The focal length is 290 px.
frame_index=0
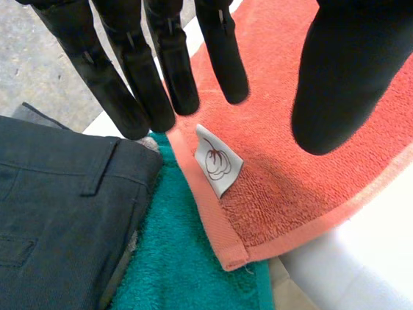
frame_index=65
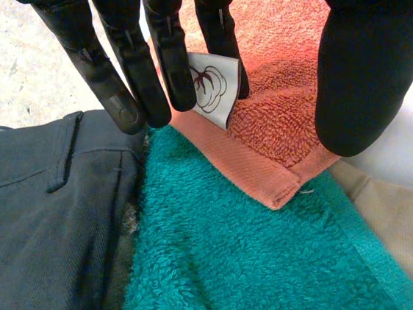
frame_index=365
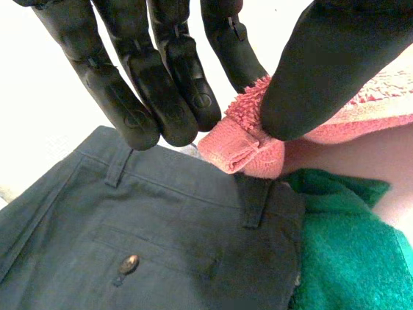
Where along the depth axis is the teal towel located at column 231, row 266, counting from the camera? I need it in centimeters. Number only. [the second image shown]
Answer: 10.1
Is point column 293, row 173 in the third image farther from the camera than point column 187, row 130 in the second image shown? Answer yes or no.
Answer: Yes
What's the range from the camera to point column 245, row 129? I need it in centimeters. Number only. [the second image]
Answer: 13.4
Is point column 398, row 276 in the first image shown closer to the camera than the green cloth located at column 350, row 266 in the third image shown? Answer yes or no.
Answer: Yes
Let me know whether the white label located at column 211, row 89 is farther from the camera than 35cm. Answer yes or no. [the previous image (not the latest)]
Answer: No
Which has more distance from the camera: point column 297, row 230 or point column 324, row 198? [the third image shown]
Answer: point column 324, row 198
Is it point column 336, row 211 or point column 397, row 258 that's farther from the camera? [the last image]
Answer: point column 336, row 211
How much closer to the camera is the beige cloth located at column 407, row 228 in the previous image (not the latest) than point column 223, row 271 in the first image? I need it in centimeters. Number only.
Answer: 8.4
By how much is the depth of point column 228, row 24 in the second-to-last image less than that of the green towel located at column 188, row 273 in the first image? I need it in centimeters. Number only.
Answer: 2.8
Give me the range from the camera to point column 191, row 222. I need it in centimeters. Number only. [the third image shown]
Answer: 23.8
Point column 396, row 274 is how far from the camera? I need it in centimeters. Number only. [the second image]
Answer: 8.0
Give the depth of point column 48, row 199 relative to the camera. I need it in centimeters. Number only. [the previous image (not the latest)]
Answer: 13.8
